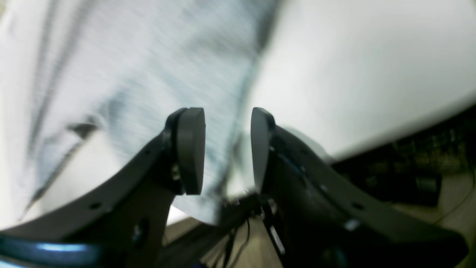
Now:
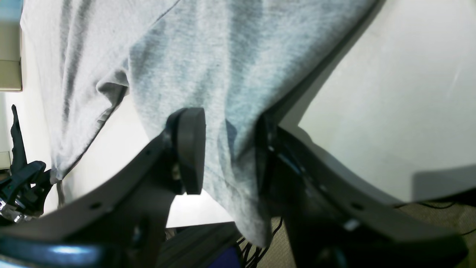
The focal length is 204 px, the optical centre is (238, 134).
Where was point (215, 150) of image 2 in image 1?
hidden
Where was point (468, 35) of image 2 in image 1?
[292, 92]
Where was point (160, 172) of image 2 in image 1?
on the gripper
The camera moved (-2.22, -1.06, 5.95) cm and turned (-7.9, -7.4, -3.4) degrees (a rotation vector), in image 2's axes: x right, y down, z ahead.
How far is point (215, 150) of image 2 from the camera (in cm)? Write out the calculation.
In image 1: hidden, so can't triangulate
Depth ~ 12.3 cm
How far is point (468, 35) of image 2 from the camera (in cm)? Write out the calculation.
In image 1: (292, 92)
Lens distortion: too large to triangulate
Depth ~ 6.8 cm
